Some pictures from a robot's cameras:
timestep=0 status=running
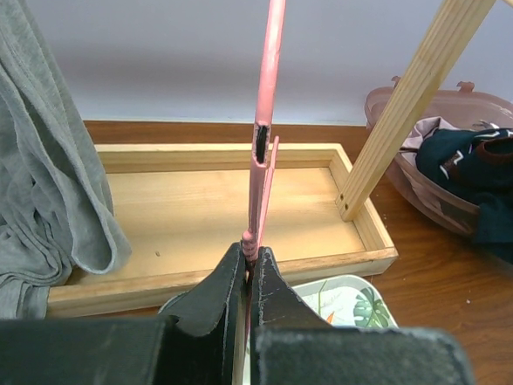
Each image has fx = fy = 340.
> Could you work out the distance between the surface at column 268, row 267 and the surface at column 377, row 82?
709 mm
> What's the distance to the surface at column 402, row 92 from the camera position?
405 mm
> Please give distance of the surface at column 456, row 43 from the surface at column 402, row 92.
82 mm
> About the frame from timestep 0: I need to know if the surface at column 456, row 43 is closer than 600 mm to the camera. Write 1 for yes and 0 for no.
1
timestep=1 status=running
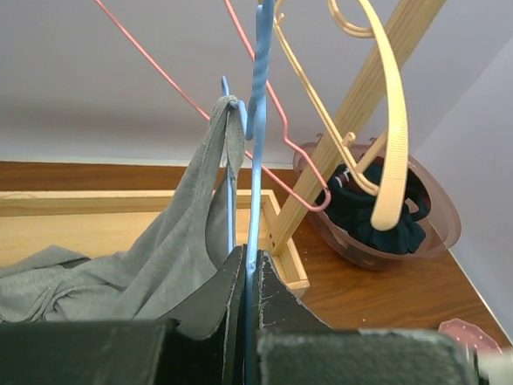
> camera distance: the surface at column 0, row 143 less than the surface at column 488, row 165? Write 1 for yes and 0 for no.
1
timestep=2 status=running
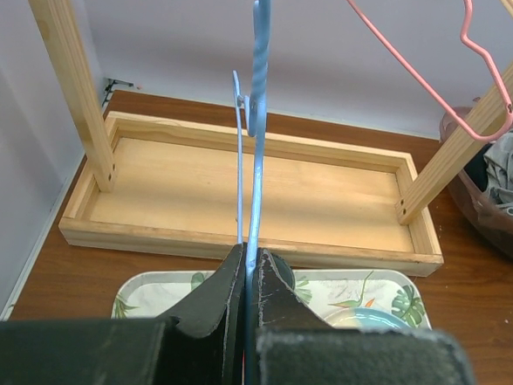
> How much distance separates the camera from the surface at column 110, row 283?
479 mm
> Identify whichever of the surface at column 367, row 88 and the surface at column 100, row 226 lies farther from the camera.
the surface at column 367, row 88
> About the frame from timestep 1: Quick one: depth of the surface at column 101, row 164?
726 mm
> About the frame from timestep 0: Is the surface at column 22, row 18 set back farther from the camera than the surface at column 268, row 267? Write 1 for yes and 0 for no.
1
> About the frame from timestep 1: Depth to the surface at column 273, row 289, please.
94 mm
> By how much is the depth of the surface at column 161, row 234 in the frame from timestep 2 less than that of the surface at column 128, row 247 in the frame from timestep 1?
133 mm
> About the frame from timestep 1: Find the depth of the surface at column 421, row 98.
880 mm
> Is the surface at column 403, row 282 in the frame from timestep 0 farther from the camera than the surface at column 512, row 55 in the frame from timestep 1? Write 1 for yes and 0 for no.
0
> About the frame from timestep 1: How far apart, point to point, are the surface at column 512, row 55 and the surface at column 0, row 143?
1157 mm
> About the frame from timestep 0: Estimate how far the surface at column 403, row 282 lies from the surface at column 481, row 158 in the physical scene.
226 mm
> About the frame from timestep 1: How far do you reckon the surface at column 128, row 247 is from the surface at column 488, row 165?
887 mm
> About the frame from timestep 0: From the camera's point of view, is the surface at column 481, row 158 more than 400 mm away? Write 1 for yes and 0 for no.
1
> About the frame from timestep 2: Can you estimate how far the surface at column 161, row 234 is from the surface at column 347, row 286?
291 mm
